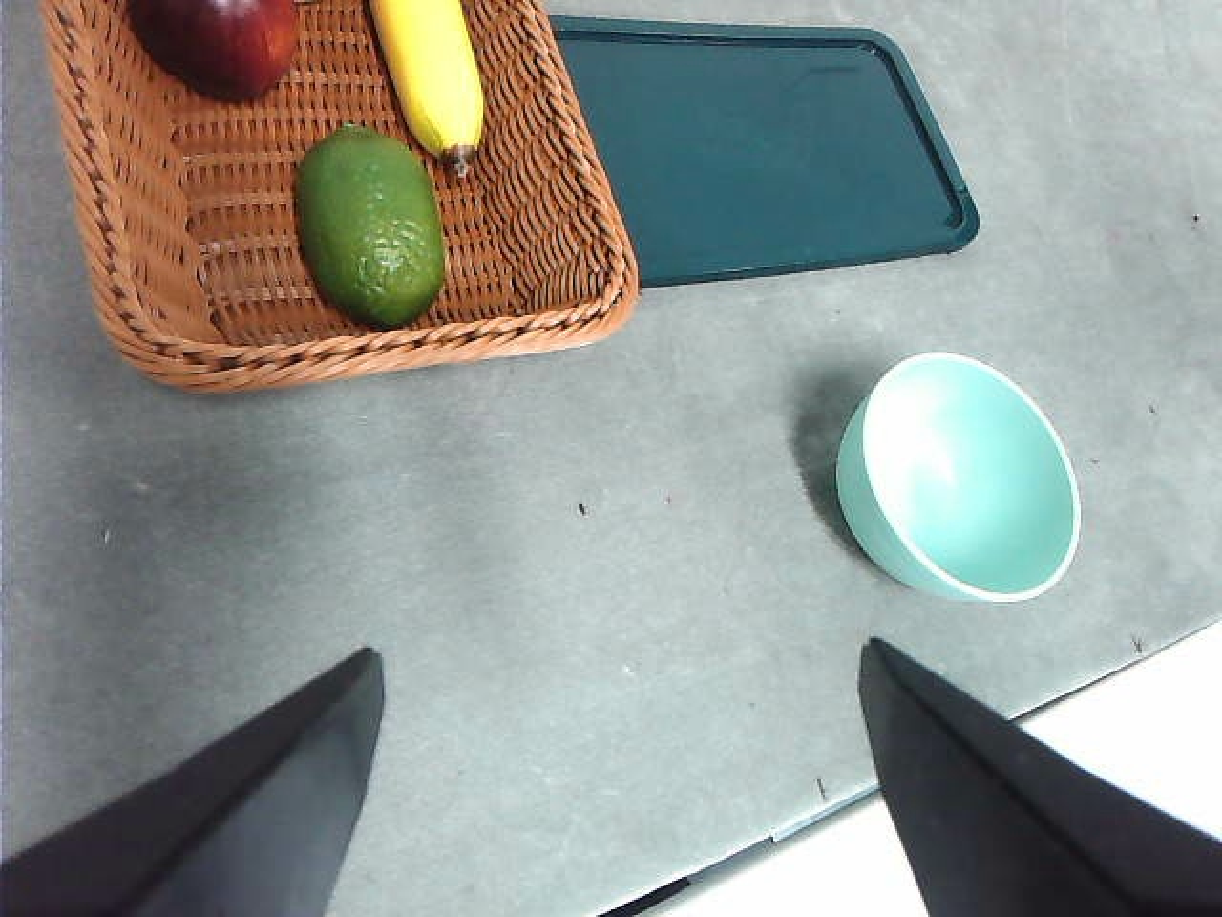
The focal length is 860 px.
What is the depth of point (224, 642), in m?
0.313
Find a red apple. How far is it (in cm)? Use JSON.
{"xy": [226, 48], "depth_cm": 33.9}
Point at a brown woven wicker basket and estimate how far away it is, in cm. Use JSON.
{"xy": [205, 297], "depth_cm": 34.3}
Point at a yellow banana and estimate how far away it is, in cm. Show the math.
Location: (422, 33)
Edges: (398, 93), (478, 73)
Size in the image = sqrt((478 - 398)**2 + (93 - 73)**2) = 82 px
Real size ~ 3.6 cm
Depth = focal length * real size / size in the image = 860 * 3.6 / 82 = 37.8 cm
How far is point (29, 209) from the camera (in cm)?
34.0
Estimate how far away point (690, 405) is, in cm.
42.4
